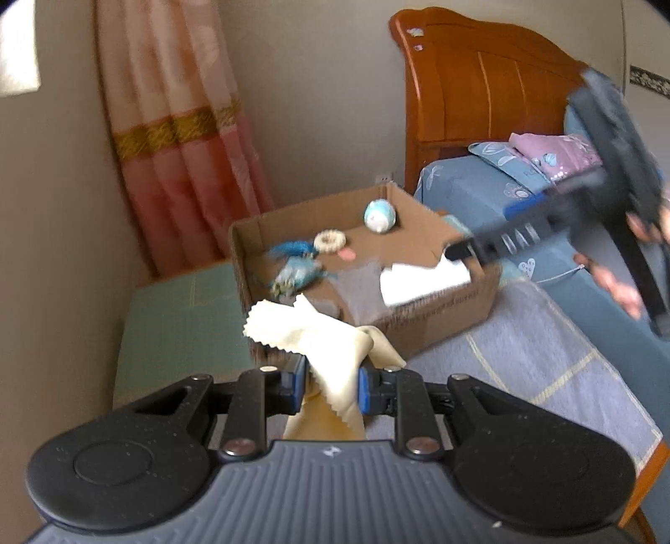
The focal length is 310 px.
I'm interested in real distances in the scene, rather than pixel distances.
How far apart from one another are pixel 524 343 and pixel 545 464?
310mm

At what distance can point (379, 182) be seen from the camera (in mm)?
1261

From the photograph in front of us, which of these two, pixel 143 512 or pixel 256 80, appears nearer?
pixel 143 512

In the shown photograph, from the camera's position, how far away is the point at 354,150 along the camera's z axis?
1.136m

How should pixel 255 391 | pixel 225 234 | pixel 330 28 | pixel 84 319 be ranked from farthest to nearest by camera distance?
pixel 330 28
pixel 225 234
pixel 84 319
pixel 255 391

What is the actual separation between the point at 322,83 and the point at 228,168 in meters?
0.566

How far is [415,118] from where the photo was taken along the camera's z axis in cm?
97.5

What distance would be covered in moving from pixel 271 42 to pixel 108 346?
99.1 centimetres

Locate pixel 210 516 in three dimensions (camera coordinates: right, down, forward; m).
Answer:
(-0.021, 0.039, 0.038)

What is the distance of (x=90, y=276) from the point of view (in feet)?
1.129

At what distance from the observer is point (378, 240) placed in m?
0.451

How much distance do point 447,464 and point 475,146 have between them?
1256mm

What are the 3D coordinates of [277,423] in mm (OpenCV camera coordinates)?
(-51, 129, 260)

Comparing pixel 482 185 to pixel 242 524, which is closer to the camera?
pixel 242 524

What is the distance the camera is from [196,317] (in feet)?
1.224

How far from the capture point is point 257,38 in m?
0.763

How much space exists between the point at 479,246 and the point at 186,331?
1.100 feet

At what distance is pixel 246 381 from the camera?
9.2 cm

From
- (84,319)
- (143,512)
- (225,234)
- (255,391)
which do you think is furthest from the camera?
(225,234)

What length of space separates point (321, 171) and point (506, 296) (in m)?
0.937

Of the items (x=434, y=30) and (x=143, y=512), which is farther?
(x=434, y=30)

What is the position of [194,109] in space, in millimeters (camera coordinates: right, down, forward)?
(-286, -356, 528)

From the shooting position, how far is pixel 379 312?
320mm
